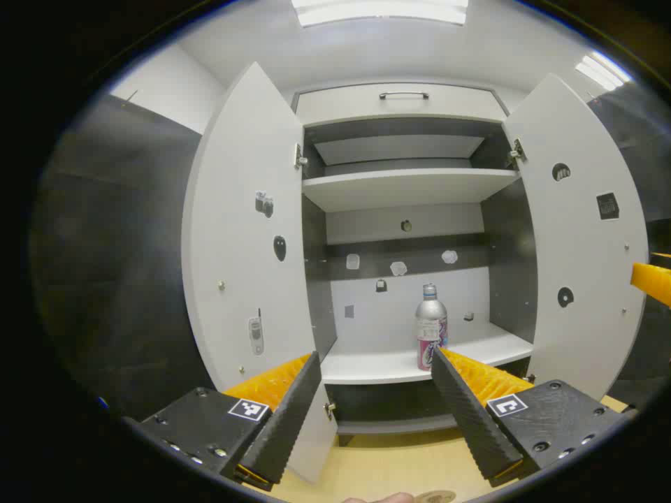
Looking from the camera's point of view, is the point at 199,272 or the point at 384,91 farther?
the point at 384,91

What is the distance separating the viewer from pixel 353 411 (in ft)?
1.449

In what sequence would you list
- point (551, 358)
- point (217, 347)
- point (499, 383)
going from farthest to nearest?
point (551, 358) → point (217, 347) → point (499, 383)

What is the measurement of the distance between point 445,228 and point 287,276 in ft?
1.618

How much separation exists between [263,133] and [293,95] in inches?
12.18

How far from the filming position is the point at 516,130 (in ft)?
0.932

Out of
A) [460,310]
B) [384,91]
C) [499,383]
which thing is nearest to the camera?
[499,383]

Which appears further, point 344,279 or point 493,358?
point 344,279

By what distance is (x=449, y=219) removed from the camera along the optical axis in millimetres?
595

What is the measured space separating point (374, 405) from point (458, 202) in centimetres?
70.4

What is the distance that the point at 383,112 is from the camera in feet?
1.218

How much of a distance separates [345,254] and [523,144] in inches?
22.02

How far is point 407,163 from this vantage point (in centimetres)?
61.9

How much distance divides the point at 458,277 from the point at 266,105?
659 millimetres

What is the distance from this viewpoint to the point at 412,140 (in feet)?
1.612

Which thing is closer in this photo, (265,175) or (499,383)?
(499,383)

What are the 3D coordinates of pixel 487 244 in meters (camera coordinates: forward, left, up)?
(0.555, -0.449, 0.028)

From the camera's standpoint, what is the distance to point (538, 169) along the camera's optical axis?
25.6cm

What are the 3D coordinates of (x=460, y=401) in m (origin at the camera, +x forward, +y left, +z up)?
(0.073, -0.057, -0.085)

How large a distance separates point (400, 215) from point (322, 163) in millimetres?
291

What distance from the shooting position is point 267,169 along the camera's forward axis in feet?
0.906

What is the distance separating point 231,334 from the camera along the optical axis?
0.590ft

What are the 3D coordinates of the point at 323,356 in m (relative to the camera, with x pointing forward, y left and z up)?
(0.474, 0.039, -0.279)
